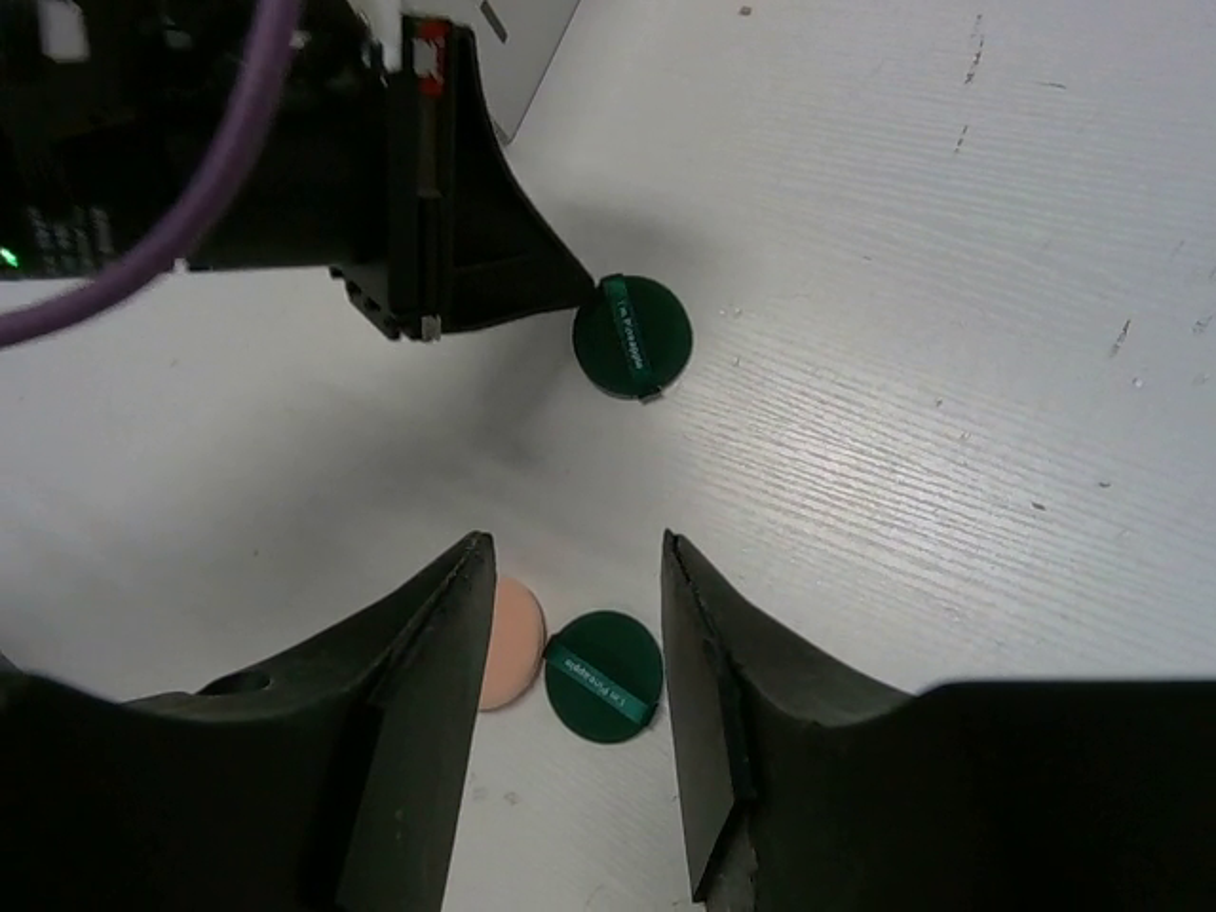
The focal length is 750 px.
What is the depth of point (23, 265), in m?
0.19
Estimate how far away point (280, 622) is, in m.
0.38
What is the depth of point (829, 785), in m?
0.05
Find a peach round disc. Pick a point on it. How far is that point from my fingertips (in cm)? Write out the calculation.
Where the fingertips would meet: at (576, 550), depth ≈ 14.9 cm
Peach round disc: at (517, 635), depth ≈ 31.9 cm
Ahead = object depth − fingertip depth = 31.9 − 14.9 = 17.0 cm
Right of the fingertips ≈ -3.3 cm
Down from the fingertips ≈ 5.5 cm
Distance = √(ahead² + right² + down²) = √(17.0² + (-3.3)² + 5.5²) = 18.2 cm
